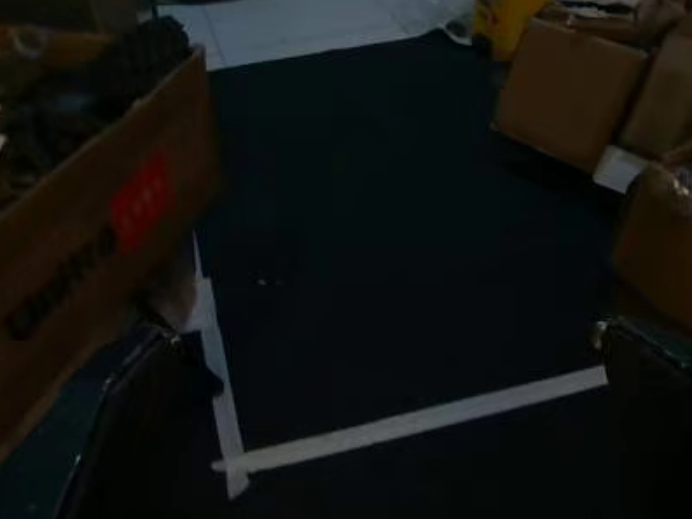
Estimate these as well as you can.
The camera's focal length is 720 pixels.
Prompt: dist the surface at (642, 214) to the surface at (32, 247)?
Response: I get 77.6 centimetres.

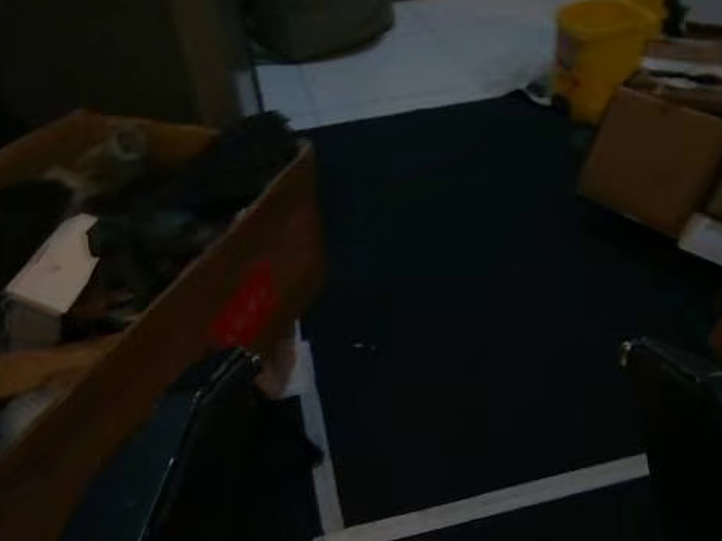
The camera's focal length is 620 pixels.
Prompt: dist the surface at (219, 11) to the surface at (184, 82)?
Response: I get 10.8 centimetres.

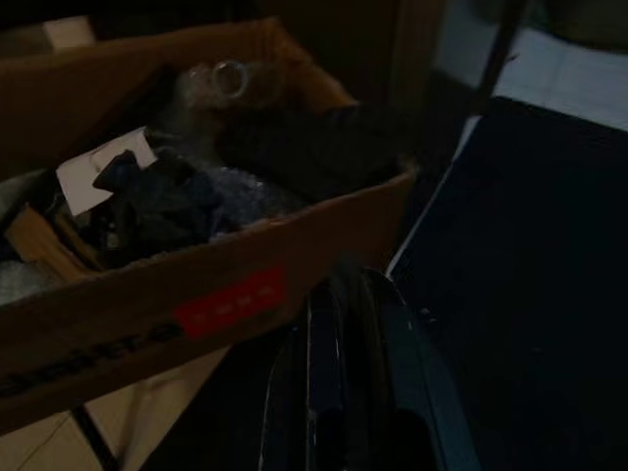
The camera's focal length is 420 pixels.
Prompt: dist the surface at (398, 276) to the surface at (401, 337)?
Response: I get 80.9 centimetres.

